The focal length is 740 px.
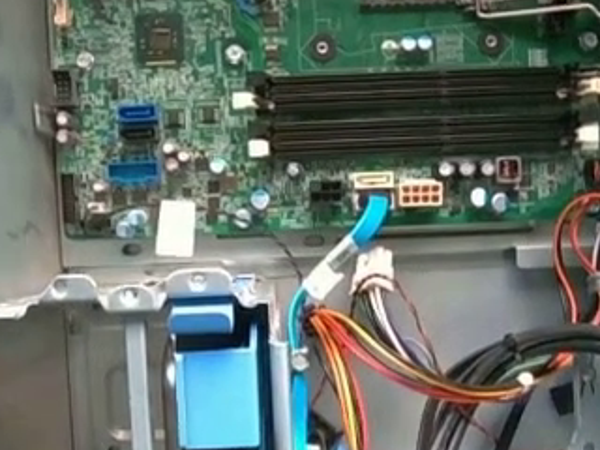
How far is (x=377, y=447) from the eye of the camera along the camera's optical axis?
0.352 metres

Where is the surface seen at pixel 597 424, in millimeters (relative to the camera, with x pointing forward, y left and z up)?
(299, -122, -82)

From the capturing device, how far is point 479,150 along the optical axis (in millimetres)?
340

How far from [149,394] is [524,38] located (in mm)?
242

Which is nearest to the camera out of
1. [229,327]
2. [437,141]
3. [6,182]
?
[229,327]

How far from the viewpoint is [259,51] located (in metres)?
0.344

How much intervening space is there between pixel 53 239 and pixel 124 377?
75 millimetres

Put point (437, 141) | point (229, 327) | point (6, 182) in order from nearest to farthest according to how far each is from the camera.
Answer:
point (229, 327) → point (6, 182) → point (437, 141)

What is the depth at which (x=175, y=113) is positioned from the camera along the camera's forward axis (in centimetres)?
34.0

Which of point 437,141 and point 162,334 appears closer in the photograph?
point 162,334

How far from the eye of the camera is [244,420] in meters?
0.197

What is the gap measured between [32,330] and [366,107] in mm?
174

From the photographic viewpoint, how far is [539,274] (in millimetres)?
356

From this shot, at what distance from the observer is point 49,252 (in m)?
0.331

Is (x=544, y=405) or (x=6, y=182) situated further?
(x=544, y=405)

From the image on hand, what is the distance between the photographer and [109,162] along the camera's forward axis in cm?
34.0

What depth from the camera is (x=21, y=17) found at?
314 mm

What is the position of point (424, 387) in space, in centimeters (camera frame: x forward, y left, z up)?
(28.8, -4.9, -6.4)

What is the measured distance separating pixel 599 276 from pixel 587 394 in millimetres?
50

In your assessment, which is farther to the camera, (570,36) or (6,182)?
(570,36)

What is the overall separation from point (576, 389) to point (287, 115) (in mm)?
170

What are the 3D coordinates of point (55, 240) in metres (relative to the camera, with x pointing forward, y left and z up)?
(0.338, 0.112, -0.008)

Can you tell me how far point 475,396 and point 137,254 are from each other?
166 millimetres
